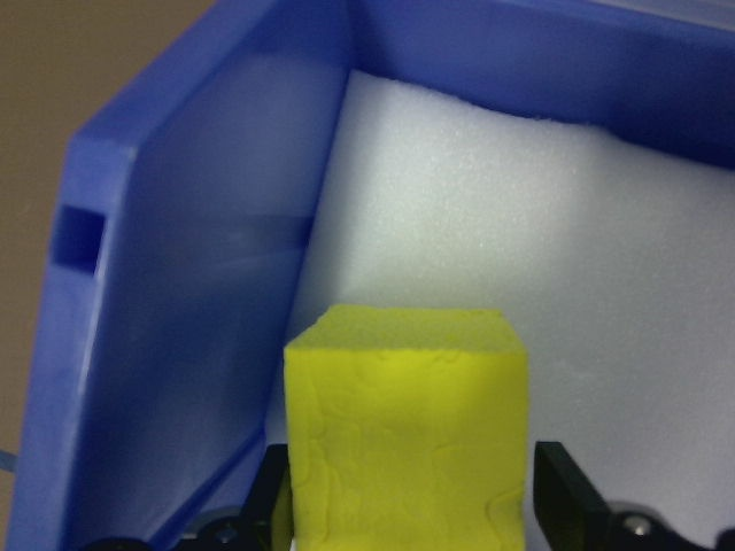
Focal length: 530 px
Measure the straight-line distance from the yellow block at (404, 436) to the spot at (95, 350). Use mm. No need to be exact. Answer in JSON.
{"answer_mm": 73}
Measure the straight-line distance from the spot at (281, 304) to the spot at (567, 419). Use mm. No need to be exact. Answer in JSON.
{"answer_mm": 104}
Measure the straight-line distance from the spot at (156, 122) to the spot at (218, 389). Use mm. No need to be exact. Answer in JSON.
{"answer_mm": 82}
